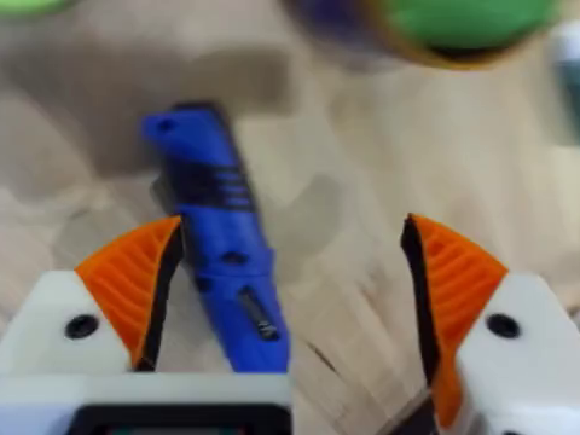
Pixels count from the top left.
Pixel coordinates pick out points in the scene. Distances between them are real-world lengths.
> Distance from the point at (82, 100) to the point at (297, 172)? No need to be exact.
14 cm
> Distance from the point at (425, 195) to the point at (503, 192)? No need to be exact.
10 cm
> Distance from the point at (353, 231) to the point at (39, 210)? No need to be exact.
21 cm
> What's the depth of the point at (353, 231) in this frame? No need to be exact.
34 cm
